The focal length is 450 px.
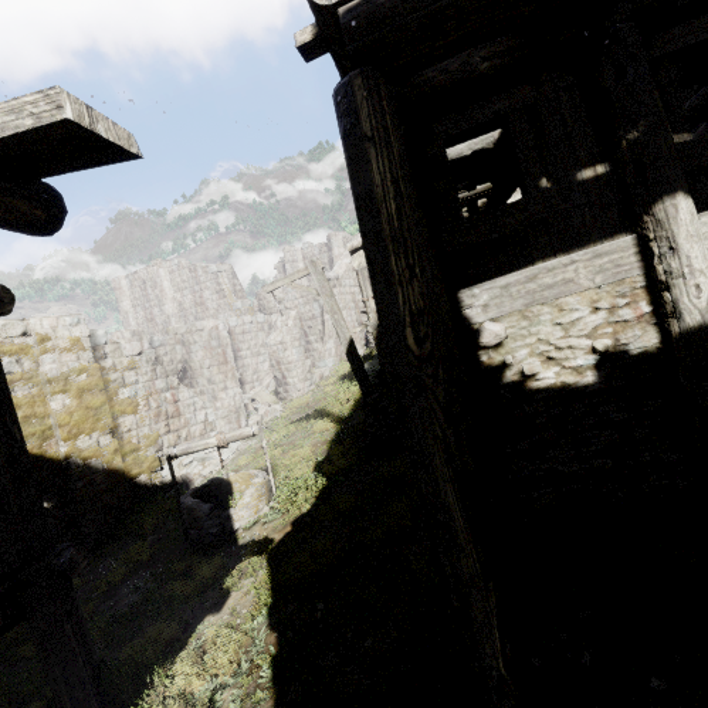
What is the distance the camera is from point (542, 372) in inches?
193

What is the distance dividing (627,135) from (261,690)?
6.99 metres

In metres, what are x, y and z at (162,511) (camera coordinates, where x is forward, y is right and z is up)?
(13.29, -5.40, -4.46)

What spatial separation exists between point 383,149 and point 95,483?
1401cm

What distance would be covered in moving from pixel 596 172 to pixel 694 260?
4.32ft

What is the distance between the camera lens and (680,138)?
14.4 feet

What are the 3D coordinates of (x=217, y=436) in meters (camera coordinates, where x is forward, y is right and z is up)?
(10.70, -3.12, -1.89)

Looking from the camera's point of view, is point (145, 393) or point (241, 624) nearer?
point (241, 624)

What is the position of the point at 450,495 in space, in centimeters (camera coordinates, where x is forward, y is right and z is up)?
(293, 63, -92)

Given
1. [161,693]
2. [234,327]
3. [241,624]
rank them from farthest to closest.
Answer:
[234,327] > [241,624] > [161,693]

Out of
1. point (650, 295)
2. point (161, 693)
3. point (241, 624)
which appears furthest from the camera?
point (241, 624)

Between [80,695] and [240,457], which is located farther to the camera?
[240,457]

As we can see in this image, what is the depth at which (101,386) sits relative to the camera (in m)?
14.1

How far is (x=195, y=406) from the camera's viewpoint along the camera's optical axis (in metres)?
17.2

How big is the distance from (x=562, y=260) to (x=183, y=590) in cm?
825

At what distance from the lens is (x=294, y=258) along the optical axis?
38.4m

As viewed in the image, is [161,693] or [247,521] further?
[247,521]

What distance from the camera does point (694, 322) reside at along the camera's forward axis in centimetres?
424

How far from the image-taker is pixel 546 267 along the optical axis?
187 inches

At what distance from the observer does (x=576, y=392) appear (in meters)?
4.84

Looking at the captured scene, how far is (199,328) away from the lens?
2401 centimetres

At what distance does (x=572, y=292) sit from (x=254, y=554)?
697 cm

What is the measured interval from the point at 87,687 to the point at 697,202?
8116 millimetres
